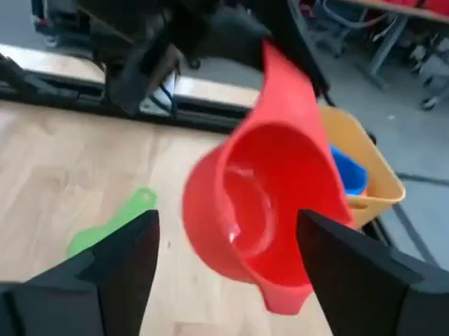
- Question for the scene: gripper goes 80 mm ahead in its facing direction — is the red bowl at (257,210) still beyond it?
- no
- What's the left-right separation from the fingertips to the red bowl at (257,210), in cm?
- 2 cm to the right
